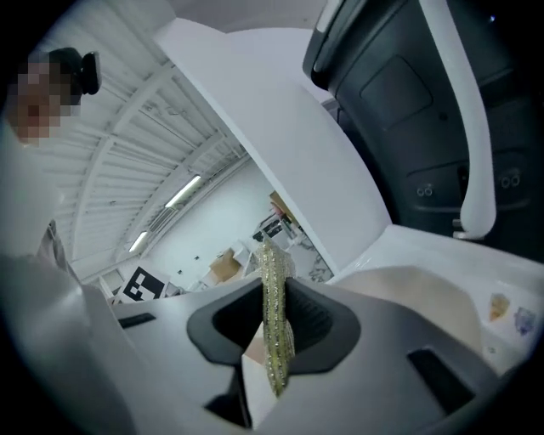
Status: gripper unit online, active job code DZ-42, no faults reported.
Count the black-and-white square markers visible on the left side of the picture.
Just one
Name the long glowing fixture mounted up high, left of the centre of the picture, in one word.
Light
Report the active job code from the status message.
The active job code is DZ-42.
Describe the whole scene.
A wide, tilted view shows a grey gripper with dark fingertips holding a narrow, yellowish-green object with a shiny, textured surface. A white panel and a large black object with a white curved bar are on the right, with two small items on a white surface below. Behind them is a bright room with a ribbed white ceiling, boxes and clutter, and a person is partly visible on the left.
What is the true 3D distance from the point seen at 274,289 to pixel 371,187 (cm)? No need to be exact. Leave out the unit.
40
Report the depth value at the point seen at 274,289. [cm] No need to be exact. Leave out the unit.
9
